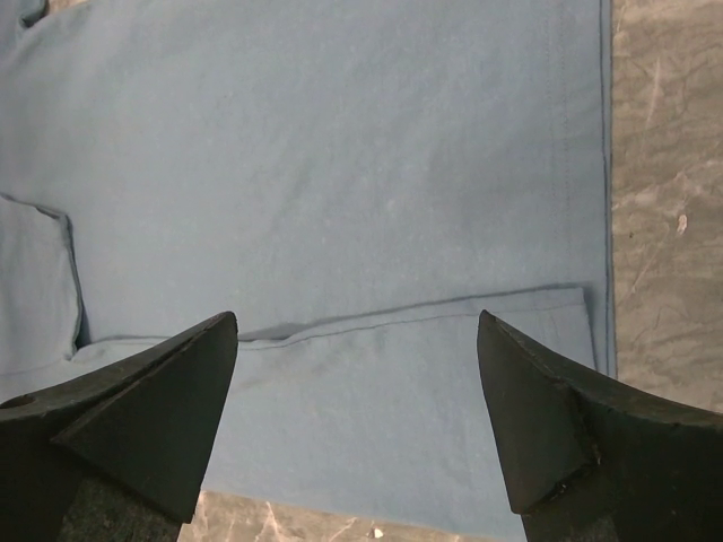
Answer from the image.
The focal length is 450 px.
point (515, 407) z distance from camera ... 4.2 in
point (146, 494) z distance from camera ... 3.5 in
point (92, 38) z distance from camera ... 12.8 in
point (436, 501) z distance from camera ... 11.0 in
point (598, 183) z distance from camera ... 8.4 in
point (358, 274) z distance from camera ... 10.7 in
